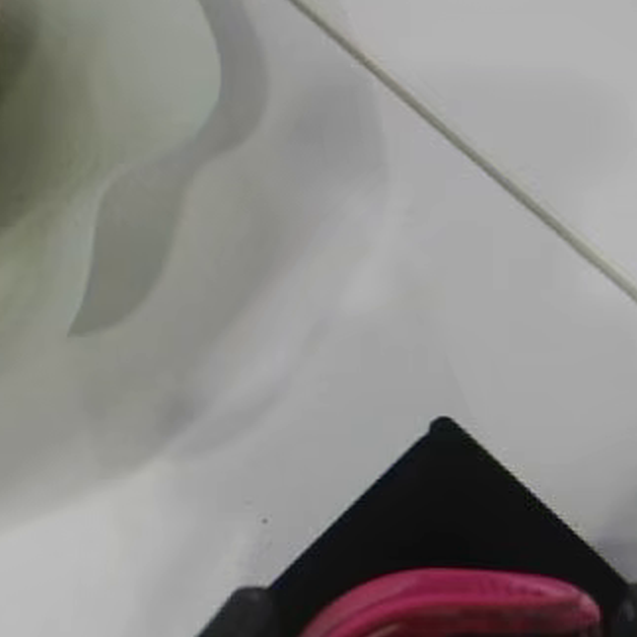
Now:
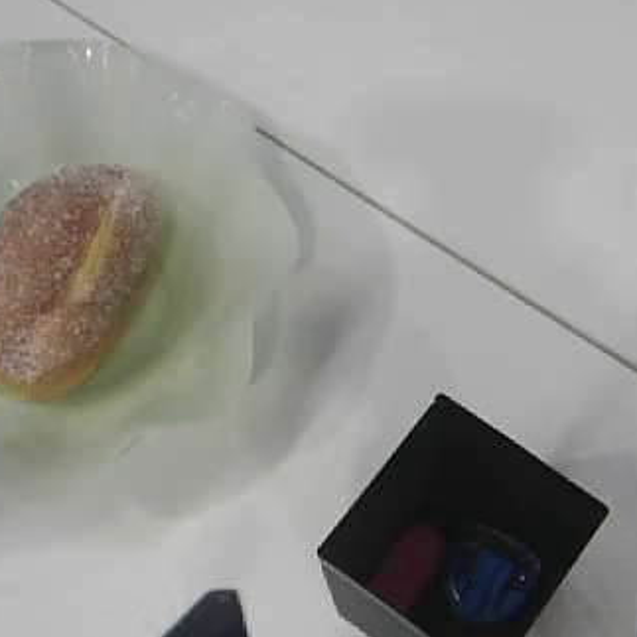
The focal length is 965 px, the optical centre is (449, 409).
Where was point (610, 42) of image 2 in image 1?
out of view
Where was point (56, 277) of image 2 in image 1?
out of view
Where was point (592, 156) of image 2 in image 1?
out of view
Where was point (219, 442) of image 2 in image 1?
[36, 418]
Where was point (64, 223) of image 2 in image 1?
out of view
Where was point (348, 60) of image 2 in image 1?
out of view
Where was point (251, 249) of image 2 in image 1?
[138, 87]
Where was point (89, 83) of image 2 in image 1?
out of view
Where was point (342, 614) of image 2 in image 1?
out of view
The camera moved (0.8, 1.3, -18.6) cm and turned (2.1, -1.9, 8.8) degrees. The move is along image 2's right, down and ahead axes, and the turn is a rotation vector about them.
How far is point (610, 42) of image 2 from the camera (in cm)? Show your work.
In image 1: out of view, so can't triangulate
Estimated depth: about 53.1 cm
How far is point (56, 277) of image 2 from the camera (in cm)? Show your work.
In image 1: out of view, so can't triangulate
Estimated depth: about 40.4 cm
